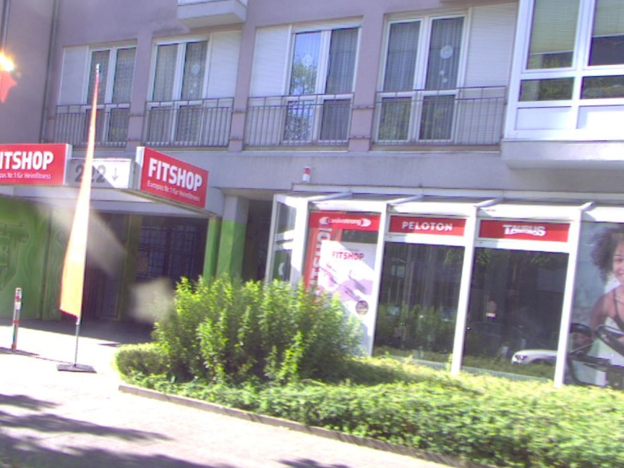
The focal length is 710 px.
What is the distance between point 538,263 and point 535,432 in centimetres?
943

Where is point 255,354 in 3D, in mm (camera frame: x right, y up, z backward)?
(-631, -1283, -7803)

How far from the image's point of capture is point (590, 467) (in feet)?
19.1

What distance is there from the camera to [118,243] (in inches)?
753

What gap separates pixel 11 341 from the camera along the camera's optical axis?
11.5m

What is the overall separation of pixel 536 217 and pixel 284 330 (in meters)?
4.34

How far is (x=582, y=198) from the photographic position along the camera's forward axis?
11.7 m

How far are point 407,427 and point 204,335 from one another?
8.07 ft

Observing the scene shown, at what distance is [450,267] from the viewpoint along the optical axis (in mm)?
19528

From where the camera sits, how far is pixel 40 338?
41.2ft

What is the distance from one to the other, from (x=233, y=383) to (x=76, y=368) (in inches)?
107

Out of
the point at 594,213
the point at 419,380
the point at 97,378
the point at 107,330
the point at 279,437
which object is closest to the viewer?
the point at 279,437

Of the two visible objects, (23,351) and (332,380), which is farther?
(23,351)

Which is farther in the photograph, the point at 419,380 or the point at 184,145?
the point at 184,145

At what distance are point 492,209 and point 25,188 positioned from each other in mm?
8272

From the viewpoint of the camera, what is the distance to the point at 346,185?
13.3 meters

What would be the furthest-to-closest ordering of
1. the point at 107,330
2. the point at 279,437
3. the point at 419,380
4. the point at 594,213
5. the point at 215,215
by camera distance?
the point at 107,330
the point at 215,215
the point at 594,213
the point at 419,380
the point at 279,437

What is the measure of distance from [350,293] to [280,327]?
12.6ft

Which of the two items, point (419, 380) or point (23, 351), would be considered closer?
point (419, 380)

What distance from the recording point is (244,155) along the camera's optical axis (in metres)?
14.4

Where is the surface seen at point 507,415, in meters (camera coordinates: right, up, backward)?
(1.73, -1.57, -6.47)

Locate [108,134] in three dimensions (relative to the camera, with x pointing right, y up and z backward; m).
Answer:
(-4.65, 2.18, -16.19)

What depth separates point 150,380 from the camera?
7923mm
